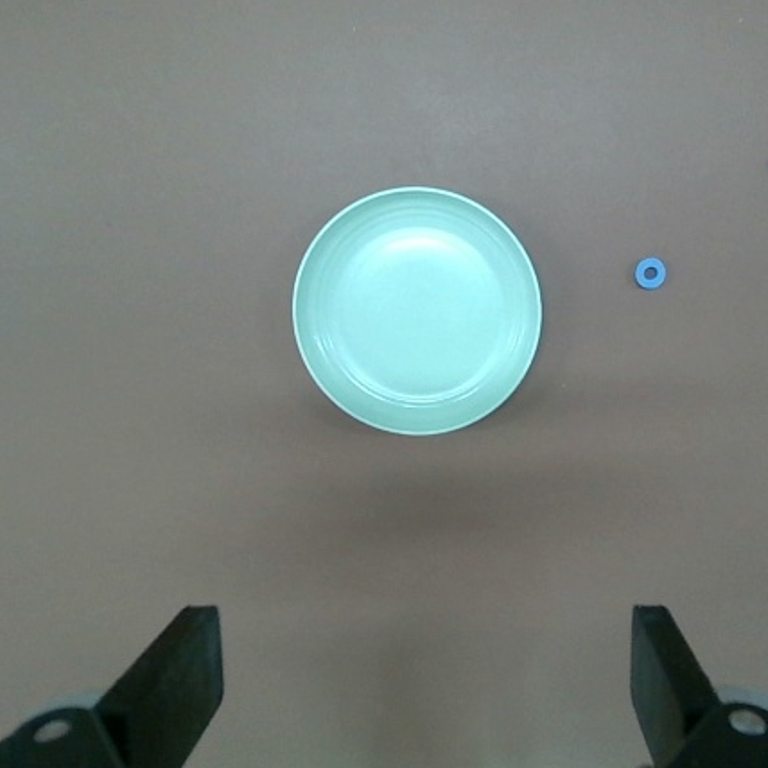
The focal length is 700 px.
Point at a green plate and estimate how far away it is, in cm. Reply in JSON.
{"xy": [417, 309], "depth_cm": 57.4}
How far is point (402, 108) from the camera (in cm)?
55.0
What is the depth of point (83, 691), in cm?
63.2
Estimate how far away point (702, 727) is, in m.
0.107
